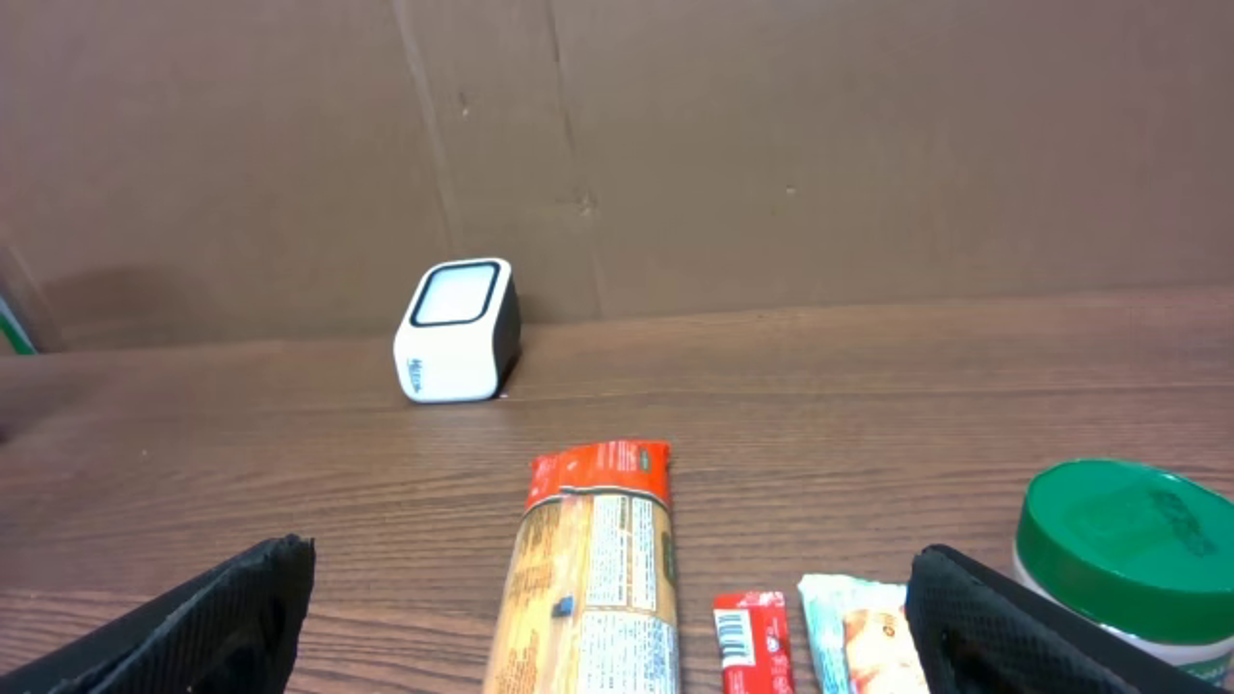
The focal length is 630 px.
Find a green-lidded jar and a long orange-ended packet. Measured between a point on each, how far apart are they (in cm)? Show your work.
Green-lidded jar: at (1125, 538), depth ≈ 21.0 cm
Long orange-ended packet: at (585, 639), depth ≈ 26.3 cm
Difference in the image plane ≈ 19.4 cm
Depth difference = 26.3 - 21.0 = 5.3 cm
Total distance = √(difference in the image plane² + depth difference²) = √(19.4² + 5.3²) = 20.1 cm
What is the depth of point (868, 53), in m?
0.501
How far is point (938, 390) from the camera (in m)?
0.445
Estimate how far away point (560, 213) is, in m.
0.612
